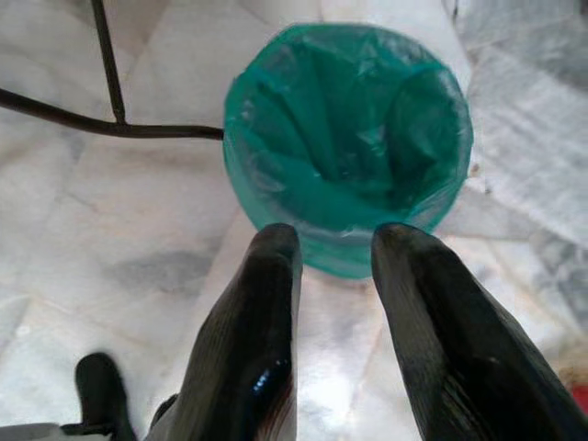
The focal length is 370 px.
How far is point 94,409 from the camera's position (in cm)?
58.3

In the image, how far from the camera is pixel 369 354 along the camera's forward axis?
0.639 metres

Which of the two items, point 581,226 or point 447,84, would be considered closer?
point 447,84

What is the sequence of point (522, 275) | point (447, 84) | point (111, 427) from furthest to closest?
point (522, 275)
point (111, 427)
point (447, 84)

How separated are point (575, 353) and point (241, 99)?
2.351 feet

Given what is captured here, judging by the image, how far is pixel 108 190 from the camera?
695 mm

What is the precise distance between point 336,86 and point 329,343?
42.2 cm

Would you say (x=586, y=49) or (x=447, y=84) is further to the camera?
(x=586, y=49)

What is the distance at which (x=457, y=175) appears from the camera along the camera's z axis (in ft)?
1.388

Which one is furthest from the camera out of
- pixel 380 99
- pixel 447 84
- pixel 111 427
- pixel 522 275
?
pixel 522 275

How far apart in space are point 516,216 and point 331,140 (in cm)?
42.5

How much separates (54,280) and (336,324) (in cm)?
51.2

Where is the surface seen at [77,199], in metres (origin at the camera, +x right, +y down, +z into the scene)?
(-0.408, -0.032, 0.692)

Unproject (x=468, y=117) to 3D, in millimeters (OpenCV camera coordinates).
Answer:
(200, -115, 426)

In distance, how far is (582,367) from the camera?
656mm

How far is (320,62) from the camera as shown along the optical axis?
446mm

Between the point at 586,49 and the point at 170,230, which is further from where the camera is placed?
the point at 586,49

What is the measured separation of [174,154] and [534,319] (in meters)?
0.732

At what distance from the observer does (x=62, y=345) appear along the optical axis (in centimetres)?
64.1

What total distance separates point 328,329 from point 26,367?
52.6cm

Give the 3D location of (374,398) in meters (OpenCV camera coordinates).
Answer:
(0.136, 0.309, 0.629)

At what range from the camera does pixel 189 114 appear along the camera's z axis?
2.383 ft

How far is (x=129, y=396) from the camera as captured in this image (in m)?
0.625
